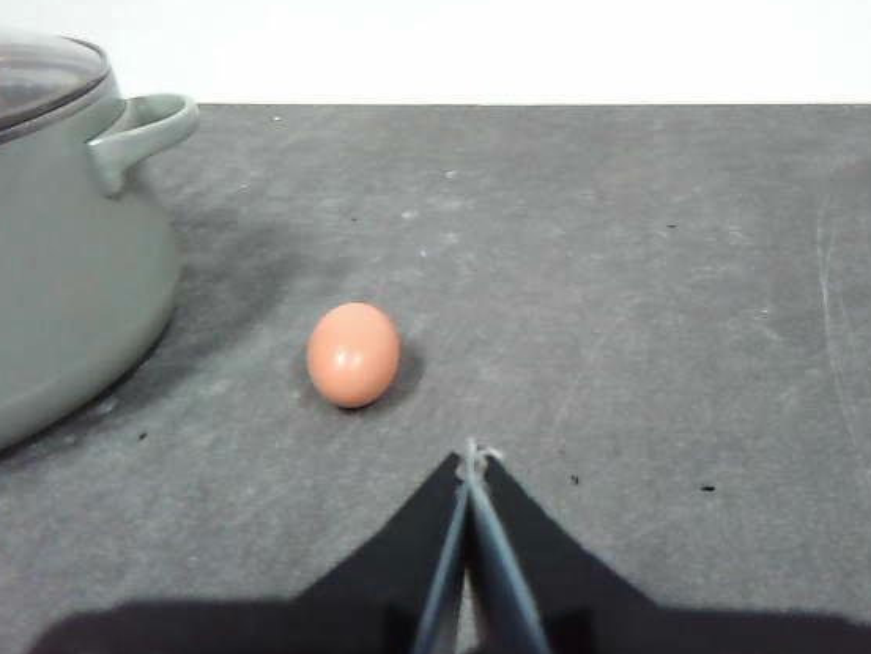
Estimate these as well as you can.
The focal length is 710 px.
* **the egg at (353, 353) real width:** 4.3 centimetres
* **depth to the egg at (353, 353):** 31.6 centimetres
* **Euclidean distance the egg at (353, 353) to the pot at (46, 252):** 12.9 centimetres
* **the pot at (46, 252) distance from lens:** 28.7 centimetres
